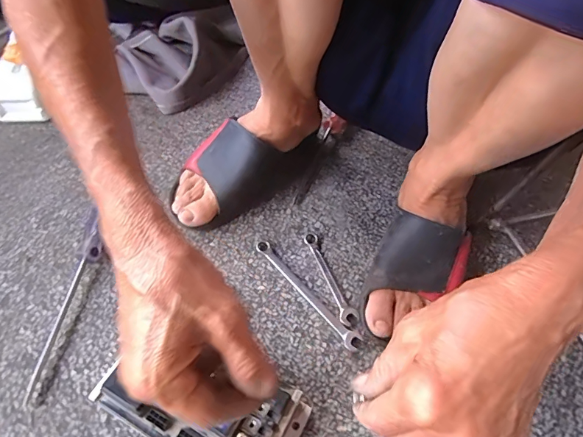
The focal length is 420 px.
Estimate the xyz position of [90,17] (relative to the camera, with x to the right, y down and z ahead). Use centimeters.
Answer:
(-12.9, -12.9, 26.8)

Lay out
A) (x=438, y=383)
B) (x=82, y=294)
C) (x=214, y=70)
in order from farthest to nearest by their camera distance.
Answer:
1. (x=214, y=70)
2. (x=82, y=294)
3. (x=438, y=383)

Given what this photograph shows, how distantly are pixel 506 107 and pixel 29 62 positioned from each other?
0.29m

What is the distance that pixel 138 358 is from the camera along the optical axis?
0.21m

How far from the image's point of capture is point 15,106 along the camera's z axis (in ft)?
1.80

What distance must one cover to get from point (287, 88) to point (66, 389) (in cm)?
35.1

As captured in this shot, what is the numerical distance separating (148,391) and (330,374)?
0.23m

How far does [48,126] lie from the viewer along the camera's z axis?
0.57 metres

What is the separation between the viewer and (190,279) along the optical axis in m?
0.22

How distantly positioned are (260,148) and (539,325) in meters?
0.33

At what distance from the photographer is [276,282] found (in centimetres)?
45.4

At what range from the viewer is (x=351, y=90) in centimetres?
42.5

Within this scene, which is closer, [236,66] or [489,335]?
[489,335]

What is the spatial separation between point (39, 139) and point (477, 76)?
544 mm

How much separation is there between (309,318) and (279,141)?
7.85 inches

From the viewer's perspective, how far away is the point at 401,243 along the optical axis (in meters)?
0.42

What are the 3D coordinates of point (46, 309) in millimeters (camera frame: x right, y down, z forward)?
(-247, 91, 420)

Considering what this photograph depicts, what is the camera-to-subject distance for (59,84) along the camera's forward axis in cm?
23.6

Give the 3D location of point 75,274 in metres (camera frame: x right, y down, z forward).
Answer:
(-0.229, 0.059, 0.443)

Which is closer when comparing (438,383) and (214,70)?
(438,383)

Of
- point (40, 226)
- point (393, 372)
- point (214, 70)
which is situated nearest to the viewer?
point (393, 372)

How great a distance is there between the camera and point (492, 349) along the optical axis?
8.00 inches
